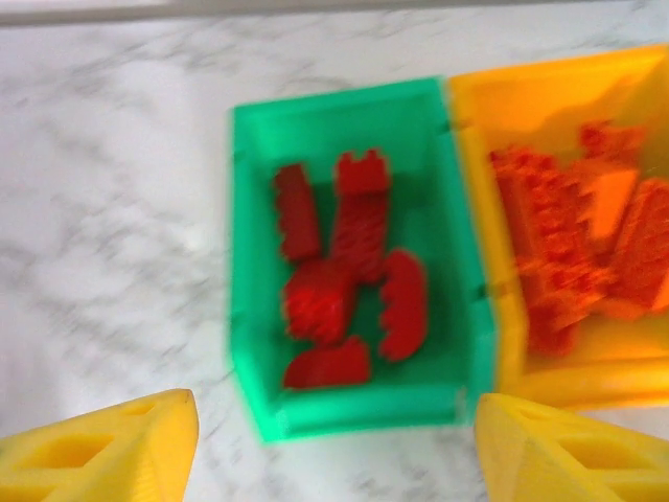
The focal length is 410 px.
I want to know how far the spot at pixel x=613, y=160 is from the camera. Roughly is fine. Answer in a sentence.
Relative to the camera, the spot at pixel x=613, y=160 sits at a depth of 23 centimetres.
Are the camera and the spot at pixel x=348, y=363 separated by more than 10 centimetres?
Yes.
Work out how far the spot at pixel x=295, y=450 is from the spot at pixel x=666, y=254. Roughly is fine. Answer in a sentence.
Taking depth into account, the spot at pixel x=295, y=450 and the spot at pixel x=666, y=254 are 23 centimetres apart.
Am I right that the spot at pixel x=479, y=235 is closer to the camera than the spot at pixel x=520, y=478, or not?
No.
